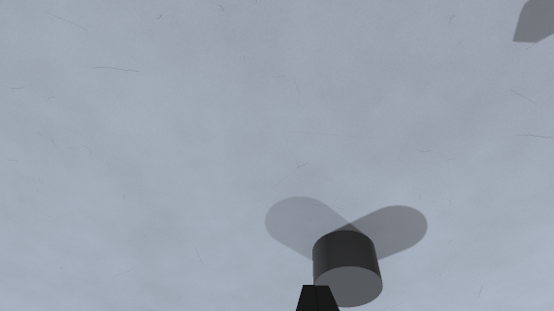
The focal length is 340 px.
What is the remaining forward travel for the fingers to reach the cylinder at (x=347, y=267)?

approximately 5.5 centimeters

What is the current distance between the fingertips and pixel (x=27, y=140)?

approximately 15.8 centimeters

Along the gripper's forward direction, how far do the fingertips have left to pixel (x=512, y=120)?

approximately 7.0 centimeters

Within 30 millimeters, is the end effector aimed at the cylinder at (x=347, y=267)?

nope

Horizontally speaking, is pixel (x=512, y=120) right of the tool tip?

yep

